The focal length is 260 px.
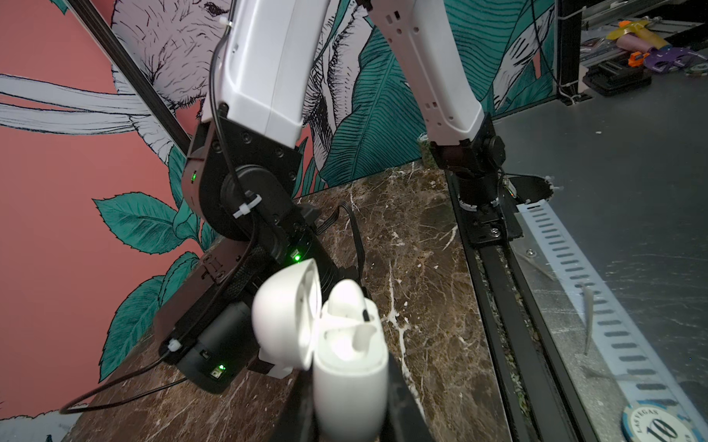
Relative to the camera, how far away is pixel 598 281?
29.9 centimetres

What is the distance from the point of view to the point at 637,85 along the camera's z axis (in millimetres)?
521

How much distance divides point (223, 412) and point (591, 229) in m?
0.549

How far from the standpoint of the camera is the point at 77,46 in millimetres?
651

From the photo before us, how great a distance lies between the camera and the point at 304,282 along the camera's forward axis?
8.5 cm

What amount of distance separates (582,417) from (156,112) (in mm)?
1090

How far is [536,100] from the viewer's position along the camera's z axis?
2.107 feet

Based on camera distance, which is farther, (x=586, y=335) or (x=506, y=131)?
(x=506, y=131)

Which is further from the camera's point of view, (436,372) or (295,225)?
(436,372)

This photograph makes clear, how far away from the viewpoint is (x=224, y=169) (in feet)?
0.516

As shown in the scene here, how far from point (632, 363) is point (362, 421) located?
314 mm

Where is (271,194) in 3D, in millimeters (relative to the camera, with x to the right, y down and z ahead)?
(-51, -15, 160)

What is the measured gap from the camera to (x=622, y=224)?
335mm

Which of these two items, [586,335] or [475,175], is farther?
[475,175]

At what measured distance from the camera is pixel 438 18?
10.77 inches

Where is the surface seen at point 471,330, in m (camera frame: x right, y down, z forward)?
(0.140, 0.123, 0.316)

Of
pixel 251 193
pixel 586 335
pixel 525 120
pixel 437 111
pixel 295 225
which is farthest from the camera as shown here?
pixel 525 120

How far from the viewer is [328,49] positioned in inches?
25.13

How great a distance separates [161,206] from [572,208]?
3.126 feet

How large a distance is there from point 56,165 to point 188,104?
0.347m

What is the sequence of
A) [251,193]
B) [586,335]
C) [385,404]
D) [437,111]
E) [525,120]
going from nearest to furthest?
1. [385,404]
2. [251,193]
3. [586,335]
4. [437,111]
5. [525,120]

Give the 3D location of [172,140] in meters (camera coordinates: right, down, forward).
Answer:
(-0.589, -0.245, 0.833)

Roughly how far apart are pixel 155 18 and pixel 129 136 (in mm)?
300
